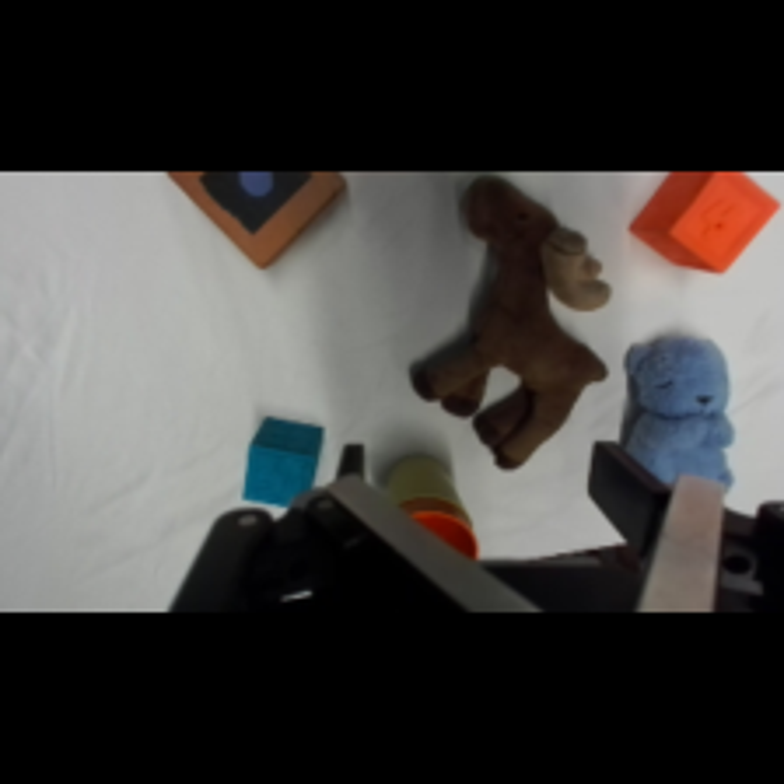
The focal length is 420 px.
Question: What's the actual width across the blue cube at (285, 460), in meters? Roughly is fine.
Answer: About 0.05 metres

Question: Straight-line distance, the orange cube at (705, 218) to the wooden block at (260, 201), in meters? Roughly is fine.
Answer: About 0.31 metres

Question: Distance of the orange cup at (428, 498) relative to the brown plush animal at (516, 323), in meters? Roughly is fine.
Answer: About 0.15 metres

